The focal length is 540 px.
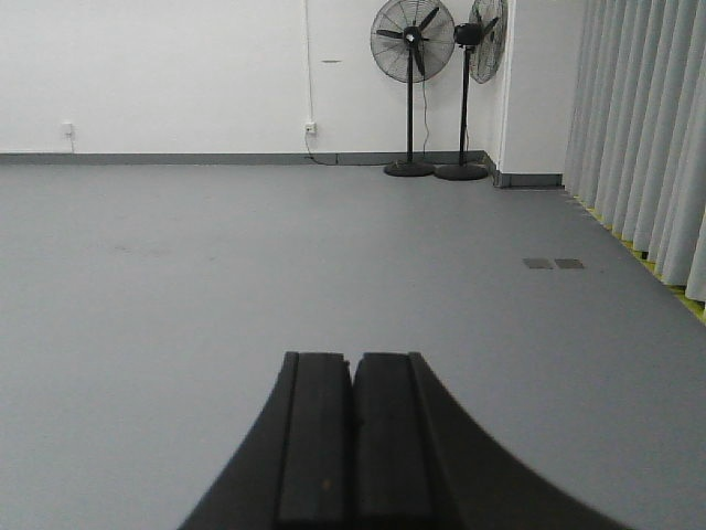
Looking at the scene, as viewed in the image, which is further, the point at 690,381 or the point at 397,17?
the point at 397,17

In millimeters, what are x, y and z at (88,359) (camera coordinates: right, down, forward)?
(-882, 378, 1844)

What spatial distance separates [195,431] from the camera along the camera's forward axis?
59.17 inches

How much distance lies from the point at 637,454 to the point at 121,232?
8.663 feet

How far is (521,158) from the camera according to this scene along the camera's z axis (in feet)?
11.58

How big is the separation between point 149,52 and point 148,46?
0.131 feet

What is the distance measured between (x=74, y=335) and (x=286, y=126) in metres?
2.73

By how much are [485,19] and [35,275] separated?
313.9cm

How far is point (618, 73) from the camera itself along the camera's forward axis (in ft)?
8.44

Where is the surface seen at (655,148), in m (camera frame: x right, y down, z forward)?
(1.179, -0.381, 2.138)

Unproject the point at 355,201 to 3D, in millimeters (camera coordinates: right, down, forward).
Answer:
(23, -286, 3446)

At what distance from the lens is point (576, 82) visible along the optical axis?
3324 mm

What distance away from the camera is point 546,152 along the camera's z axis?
3.50 meters

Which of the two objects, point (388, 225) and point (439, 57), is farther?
point (439, 57)

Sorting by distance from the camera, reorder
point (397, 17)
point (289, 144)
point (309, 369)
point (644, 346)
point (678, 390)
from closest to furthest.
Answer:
point (309, 369), point (678, 390), point (644, 346), point (397, 17), point (289, 144)

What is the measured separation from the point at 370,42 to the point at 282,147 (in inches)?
41.51

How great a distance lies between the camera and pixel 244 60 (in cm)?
420.9

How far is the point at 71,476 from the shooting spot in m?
1.36

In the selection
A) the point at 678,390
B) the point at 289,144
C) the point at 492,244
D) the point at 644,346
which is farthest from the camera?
the point at 289,144

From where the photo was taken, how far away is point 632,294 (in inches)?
85.84

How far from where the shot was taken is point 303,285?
2.32 m

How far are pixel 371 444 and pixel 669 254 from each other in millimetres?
2220

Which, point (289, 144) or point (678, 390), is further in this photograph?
point (289, 144)
